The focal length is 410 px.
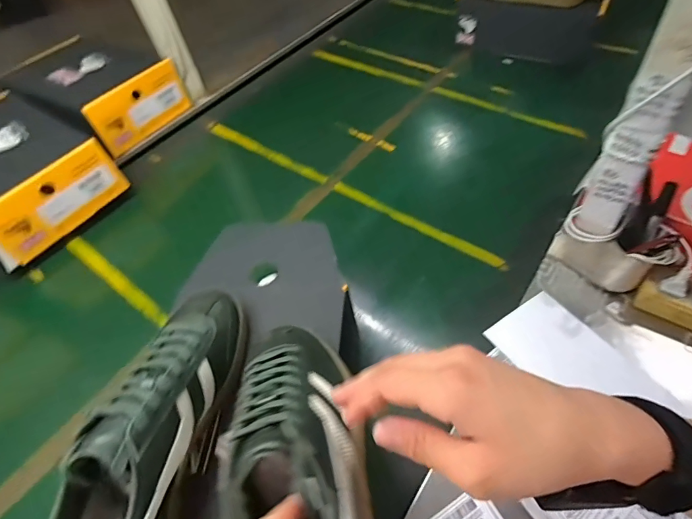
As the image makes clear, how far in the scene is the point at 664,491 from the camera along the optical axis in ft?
0.70

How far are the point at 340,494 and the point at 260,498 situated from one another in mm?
58

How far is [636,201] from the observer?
1.482 ft

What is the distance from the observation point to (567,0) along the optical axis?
782 mm

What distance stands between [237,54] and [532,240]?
112.1 cm

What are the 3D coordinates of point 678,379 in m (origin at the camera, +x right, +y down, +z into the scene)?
(0.370, 0.132, 0.441)

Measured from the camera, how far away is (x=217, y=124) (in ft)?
2.87

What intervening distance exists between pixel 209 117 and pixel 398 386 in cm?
83.0

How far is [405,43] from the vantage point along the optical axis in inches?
45.83

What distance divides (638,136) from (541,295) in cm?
22.8

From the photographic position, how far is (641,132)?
35.9 centimetres

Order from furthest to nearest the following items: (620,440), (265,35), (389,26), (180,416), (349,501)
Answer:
(265,35)
(389,26)
(180,416)
(349,501)
(620,440)

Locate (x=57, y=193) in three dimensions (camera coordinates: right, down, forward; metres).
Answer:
(-0.452, -0.106, 0.673)

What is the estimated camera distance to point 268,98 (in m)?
0.90

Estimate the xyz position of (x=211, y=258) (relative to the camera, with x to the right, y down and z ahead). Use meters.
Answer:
(-0.162, -0.003, 0.514)

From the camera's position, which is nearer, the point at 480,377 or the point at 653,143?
the point at 480,377

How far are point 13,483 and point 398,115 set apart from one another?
0.81 metres

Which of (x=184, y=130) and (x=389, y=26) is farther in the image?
(x=389, y=26)

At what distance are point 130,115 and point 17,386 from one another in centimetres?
53.6

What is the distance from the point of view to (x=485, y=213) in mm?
717

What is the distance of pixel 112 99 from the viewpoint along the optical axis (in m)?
0.76

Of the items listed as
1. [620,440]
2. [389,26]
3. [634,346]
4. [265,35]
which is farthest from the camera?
[265,35]
